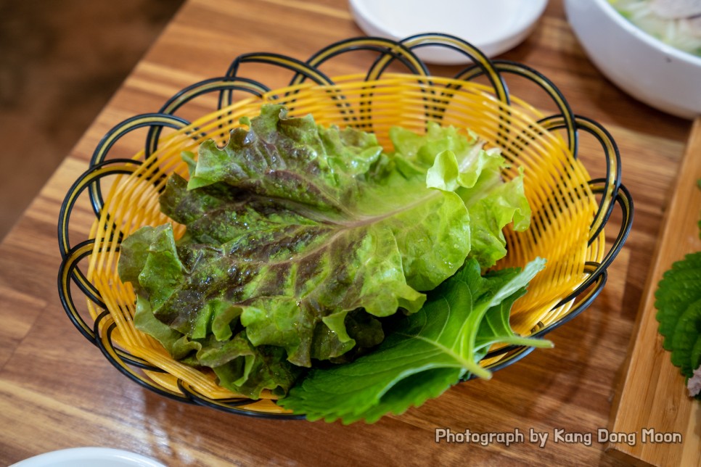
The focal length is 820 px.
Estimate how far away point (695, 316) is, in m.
0.365
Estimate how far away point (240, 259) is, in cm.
36.3
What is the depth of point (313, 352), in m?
0.347
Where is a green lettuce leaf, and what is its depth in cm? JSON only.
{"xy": [310, 241], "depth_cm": 37.0}
